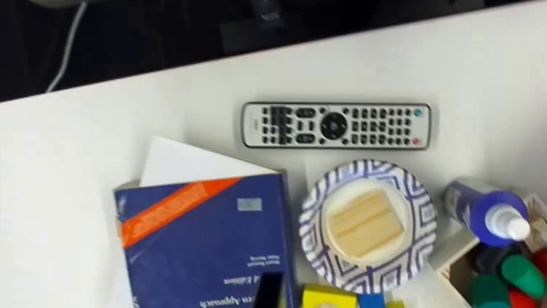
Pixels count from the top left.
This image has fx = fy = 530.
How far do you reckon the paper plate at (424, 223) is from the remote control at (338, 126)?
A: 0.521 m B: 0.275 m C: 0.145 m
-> C
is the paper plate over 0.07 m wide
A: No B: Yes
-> B
